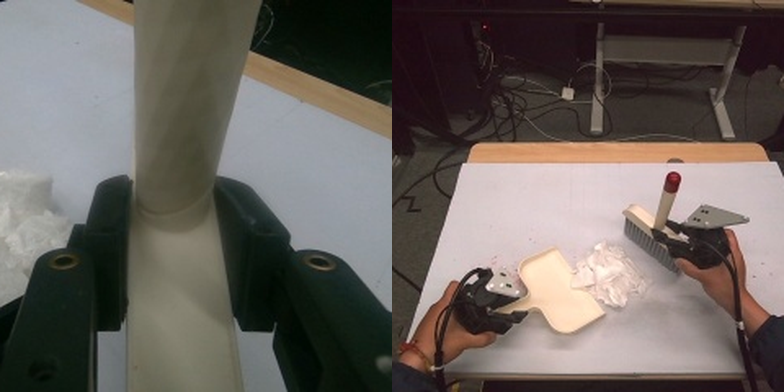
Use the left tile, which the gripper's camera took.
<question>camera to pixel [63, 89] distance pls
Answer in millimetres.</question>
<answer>308 mm</answer>
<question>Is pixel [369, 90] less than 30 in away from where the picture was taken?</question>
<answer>no</answer>
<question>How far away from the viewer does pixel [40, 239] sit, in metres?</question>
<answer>0.19 m</answer>
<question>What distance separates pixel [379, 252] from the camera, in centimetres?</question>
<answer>23 cm</answer>
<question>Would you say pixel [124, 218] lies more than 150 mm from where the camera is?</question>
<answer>no</answer>
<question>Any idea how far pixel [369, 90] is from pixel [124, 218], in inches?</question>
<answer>67 in</answer>
